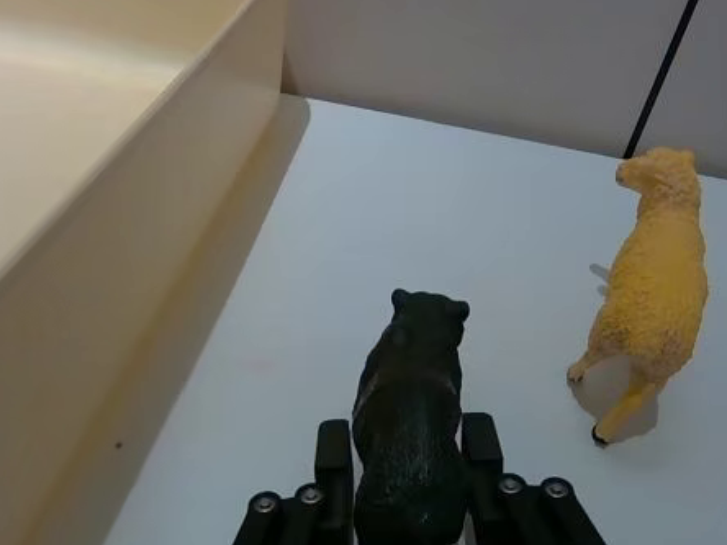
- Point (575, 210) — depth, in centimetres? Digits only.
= 30.6
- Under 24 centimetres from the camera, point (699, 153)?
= No
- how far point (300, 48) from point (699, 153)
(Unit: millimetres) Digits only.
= 227
